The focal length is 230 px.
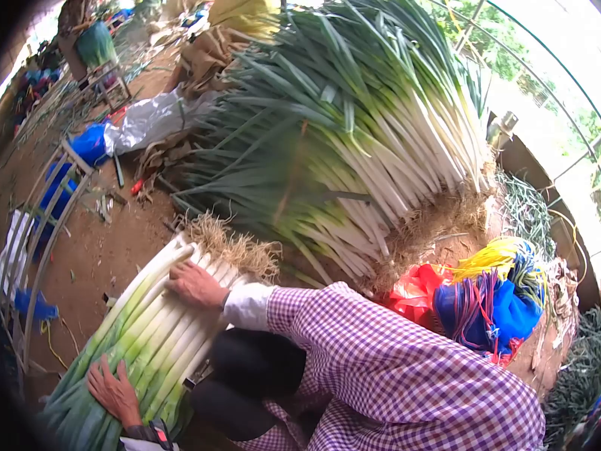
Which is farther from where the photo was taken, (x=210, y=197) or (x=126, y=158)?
(x=126, y=158)

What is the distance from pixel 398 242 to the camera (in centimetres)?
66.8

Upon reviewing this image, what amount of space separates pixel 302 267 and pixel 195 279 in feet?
1.609

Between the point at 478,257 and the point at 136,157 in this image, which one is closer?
the point at 478,257

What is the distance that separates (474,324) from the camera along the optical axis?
54.8 cm

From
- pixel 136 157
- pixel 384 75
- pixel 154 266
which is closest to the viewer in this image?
pixel 154 266

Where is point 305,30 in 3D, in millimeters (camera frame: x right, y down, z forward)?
(3, -670, 587)

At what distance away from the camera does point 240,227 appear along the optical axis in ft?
3.166

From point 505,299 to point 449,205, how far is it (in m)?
0.485

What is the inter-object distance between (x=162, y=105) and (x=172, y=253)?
0.944 metres

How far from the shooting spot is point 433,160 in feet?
1.931

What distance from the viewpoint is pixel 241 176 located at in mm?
837

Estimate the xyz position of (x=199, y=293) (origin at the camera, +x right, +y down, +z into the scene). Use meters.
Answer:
(-0.205, 0.138, 0.421)

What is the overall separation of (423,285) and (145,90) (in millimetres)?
2235

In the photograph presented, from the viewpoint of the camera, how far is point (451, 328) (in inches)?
27.60

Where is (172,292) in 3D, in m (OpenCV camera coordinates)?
(-0.278, 0.146, 0.430)

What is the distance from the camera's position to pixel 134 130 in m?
1.079

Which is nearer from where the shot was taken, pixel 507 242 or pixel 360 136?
pixel 360 136

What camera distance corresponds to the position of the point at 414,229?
0.621m

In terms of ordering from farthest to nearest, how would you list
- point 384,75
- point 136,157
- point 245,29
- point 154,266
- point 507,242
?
point 136,157
point 245,29
point 507,242
point 384,75
point 154,266

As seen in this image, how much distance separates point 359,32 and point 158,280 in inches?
38.20

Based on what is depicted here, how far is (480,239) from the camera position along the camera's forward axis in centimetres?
101.6

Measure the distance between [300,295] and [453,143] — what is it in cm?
61.5
